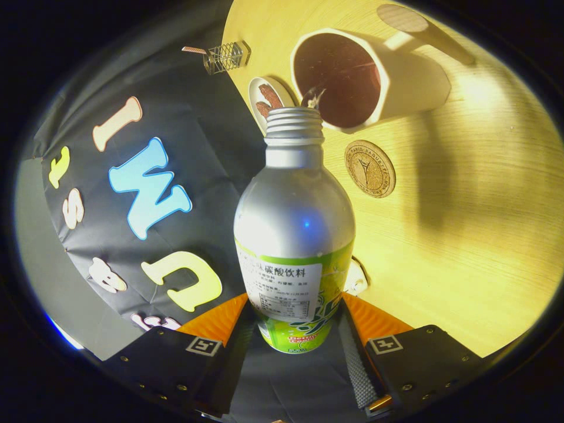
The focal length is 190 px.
How far is the round coaster at [371, 168] from where the picture was taken, in mm? Answer in JSON.
Answer:
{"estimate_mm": 222}
Is the small dish at [268, 97] farther from the camera than the bottle at [293, 235], or is it the other way around? Answer in JSON.
Answer:
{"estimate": "small dish"}
Who is nearer to the camera, the surface at [455, 177] or the surface at [251, 95]? Answer in JSON.
Answer:
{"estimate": "surface at [455, 177]"}
If I'm looking through this camera, how far away is the surface at [192, 343], in mm? Answer in JSON.
Answer:
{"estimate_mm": 61}
